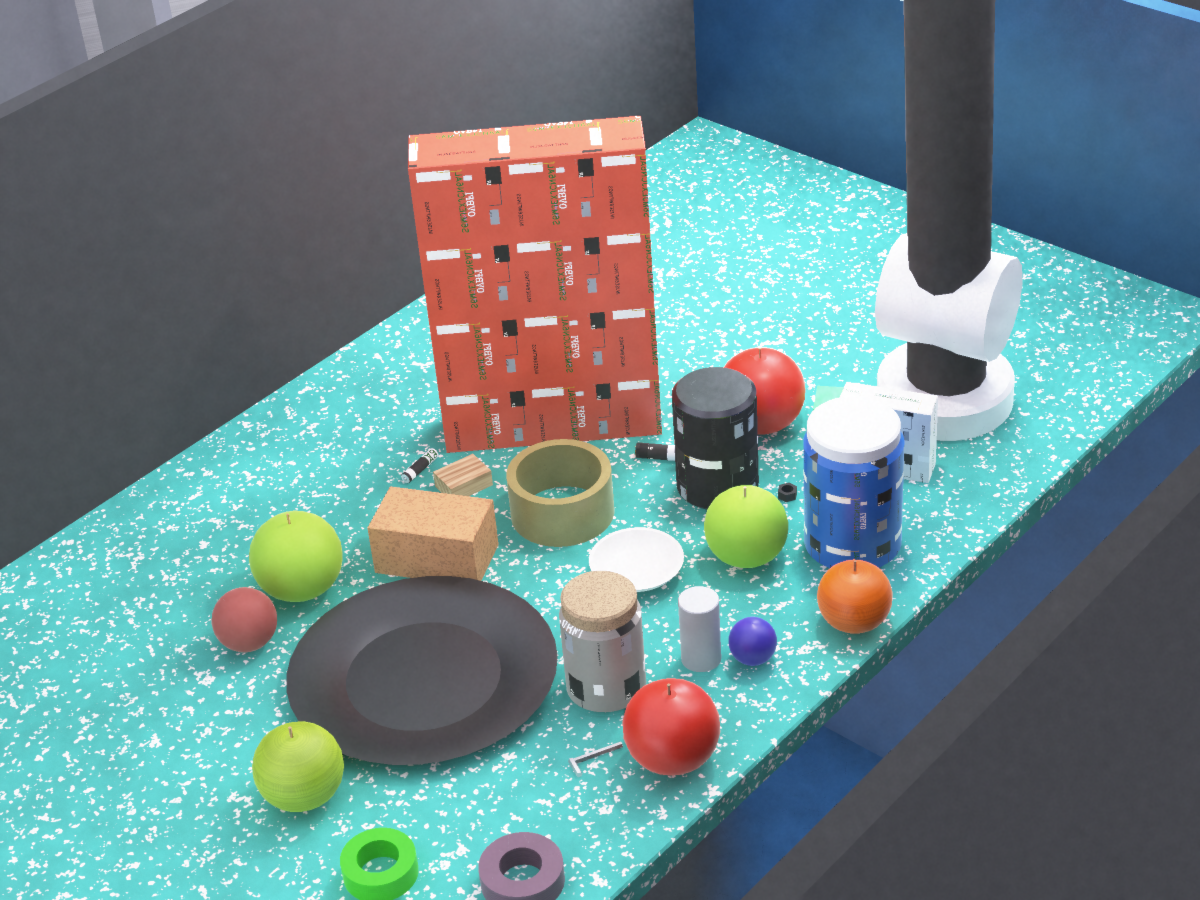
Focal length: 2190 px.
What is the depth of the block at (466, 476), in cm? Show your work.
Actual size ≈ 4.9 cm
Endpoints: (438, 489), (487, 467)
Size in pixels = √((487 - 438)² + (489 - 467)²) = 54 px
Distance from the camera = focal length × actual size / size in pixels = 2190 × 4.9 / 54 = 198.7 cm
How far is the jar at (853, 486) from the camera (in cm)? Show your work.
Actual size ≈ 13.8 cm
Endpoints: (853, 396), (853, 559)
Size in pixels = 559 - 396 = 163 px
Distance from the camera = focal length × actual size / size in pixels = 2190 × 13.8 / 163 = 185.4 cm
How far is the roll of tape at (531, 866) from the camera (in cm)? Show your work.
Actual size ≈ 6.3 cm
Endpoints: (478, 866), (563, 866)
Size in pixels = 563 - 478 = 85 px
Distance from the camera = focal length × actual size / size in pixels = 2190 × 6.3 / 85 = 162.3 cm
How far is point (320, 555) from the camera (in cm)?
184.6
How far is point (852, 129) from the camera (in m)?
2.355
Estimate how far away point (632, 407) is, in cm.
201.7
